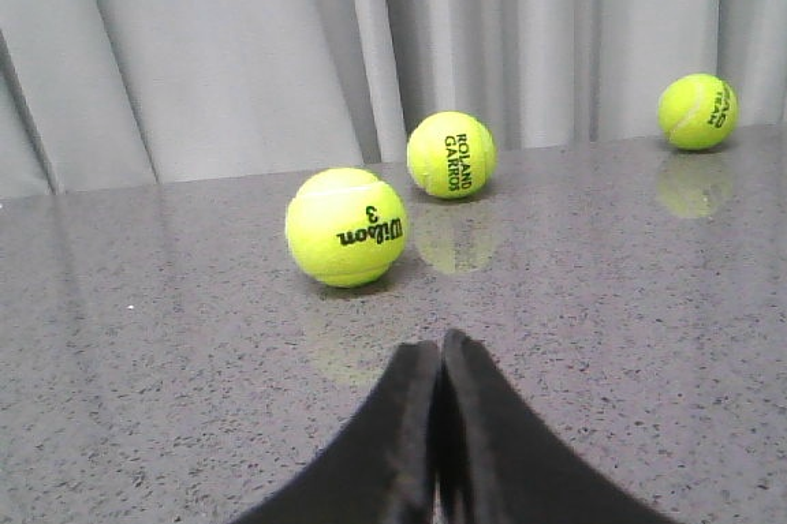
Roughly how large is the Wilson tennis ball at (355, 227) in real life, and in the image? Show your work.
Physical size: about 6.6 cm
Edge pixels: (286, 227), (406, 227)
Size in the image = 406 - 286 = 120 px
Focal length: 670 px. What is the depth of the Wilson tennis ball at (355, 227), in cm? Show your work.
Depth = focal length * physical size / size in the image = 670 * 6.6 / 120 = 36.9 cm
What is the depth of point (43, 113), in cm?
60.8
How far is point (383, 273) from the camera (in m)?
0.384
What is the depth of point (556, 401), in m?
0.269
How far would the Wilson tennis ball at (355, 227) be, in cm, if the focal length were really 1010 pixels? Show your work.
Depth = focal length * physical size / size in the image = 1010 * 6.6 / 120 = 55.5 cm
